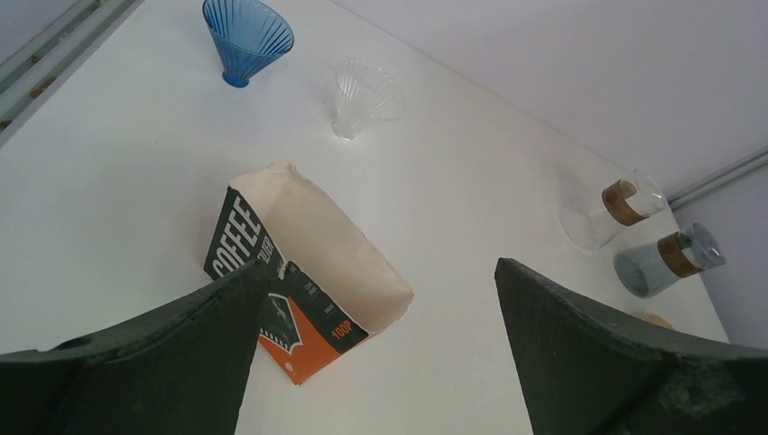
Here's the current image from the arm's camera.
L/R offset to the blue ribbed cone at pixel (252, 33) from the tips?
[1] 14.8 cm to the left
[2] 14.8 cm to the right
1
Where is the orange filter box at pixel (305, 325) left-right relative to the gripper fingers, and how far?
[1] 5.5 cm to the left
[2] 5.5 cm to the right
1
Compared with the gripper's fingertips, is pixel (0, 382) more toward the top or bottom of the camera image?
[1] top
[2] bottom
2
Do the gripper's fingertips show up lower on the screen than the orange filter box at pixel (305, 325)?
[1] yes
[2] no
2
